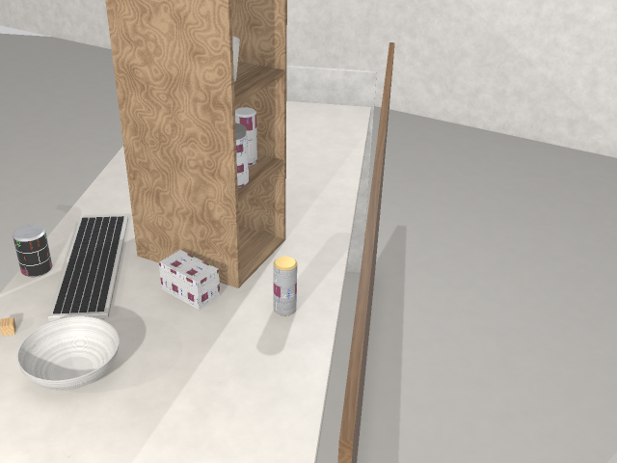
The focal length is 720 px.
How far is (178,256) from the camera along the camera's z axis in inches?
66.57

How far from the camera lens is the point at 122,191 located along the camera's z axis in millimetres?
2113

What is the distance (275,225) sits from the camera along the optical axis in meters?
1.884

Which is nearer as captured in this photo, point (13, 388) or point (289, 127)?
point (13, 388)

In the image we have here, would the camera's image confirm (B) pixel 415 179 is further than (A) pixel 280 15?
Yes

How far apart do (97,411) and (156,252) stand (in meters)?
0.507

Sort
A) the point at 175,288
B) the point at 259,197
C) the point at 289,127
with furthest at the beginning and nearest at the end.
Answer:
the point at 289,127 → the point at 259,197 → the point at 175,288

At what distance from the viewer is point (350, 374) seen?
3.694ft

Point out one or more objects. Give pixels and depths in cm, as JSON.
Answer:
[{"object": "bowl", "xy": [68, 352], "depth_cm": 150.5}, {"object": "block", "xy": [8, 326], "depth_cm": 154.5}]

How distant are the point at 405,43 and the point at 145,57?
125.01 inches

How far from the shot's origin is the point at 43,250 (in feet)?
5.643

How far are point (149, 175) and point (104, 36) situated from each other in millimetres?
4329

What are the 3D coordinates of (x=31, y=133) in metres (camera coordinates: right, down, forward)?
(-1.643, -0.580, 4.257)

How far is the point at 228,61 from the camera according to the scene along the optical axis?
1428 mm

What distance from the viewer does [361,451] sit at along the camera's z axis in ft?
7.469

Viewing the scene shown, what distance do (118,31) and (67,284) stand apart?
59.8 cm

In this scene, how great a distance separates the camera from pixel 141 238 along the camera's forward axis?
179.1 cm

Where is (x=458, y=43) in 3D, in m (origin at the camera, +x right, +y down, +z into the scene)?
(0.894, -1.119, 4.283)
